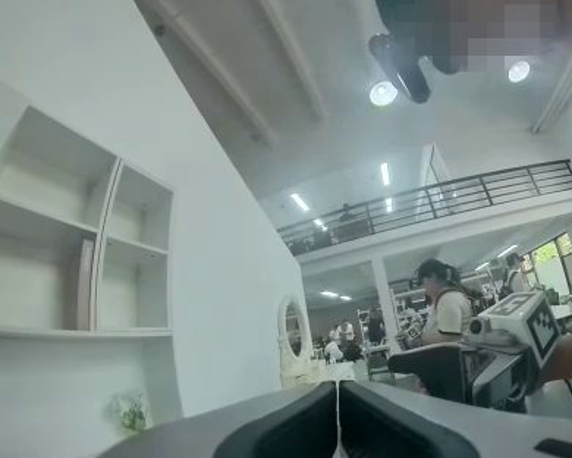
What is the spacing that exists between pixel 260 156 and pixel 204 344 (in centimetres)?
396.2

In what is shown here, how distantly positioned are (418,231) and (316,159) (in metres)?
2.419

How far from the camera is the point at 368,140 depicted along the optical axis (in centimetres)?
404.9

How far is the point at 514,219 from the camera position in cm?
285.4

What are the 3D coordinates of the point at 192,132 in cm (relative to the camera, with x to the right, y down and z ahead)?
(-79.1, -82.0, 185.6)

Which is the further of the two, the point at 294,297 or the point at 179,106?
the point at 294,297

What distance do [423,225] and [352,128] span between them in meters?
2.265

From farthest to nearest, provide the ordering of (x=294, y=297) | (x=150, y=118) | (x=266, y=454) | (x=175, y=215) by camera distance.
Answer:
1. (x=294, y=297)
2. (x=150, y=118)
3. (x=175, y=215)
4. (x=266, y=454)

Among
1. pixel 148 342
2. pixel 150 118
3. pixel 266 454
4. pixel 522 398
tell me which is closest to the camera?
pixel 266 454

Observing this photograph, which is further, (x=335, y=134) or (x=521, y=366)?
(x=335, y=134)

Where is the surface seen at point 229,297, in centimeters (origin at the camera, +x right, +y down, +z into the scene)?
(-42.9, 48.9, 158.9)

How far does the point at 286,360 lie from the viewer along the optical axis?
1867 millimetres

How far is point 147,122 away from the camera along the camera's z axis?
1310mm

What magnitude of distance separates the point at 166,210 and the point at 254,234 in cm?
145.4

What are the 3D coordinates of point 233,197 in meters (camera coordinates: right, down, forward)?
(-0.520, -0.320, 2.279)

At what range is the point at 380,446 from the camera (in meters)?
0.048

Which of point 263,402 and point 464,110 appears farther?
point 464,110

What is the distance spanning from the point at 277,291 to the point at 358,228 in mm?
2516

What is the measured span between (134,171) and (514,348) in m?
1.193

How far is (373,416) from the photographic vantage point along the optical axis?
5.6 cm

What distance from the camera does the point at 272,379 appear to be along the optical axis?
1601 mm

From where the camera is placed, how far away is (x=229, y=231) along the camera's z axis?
6.440 ft

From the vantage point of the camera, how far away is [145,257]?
0.894 metres
